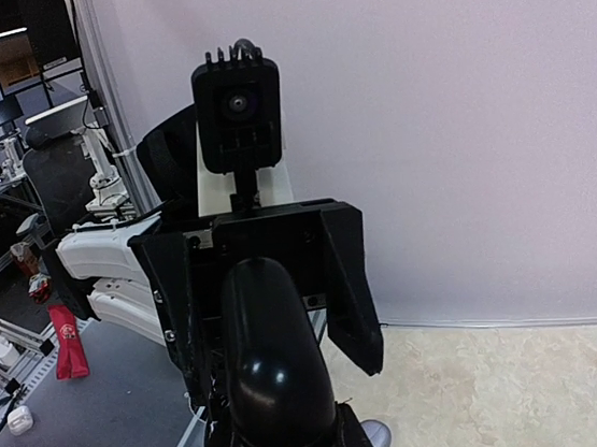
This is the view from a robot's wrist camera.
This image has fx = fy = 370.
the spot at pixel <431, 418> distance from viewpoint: 37.4 cm
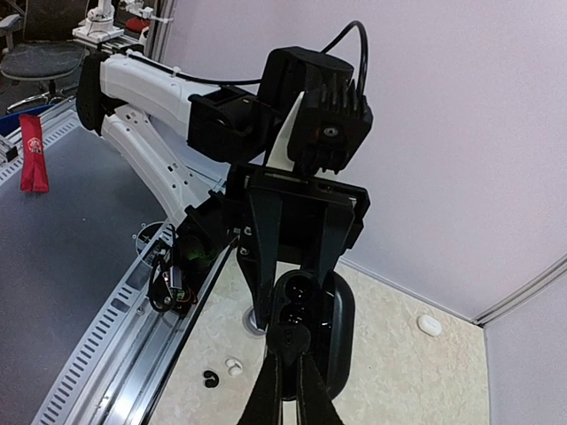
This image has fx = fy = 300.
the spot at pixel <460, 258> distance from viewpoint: 61.3 cm
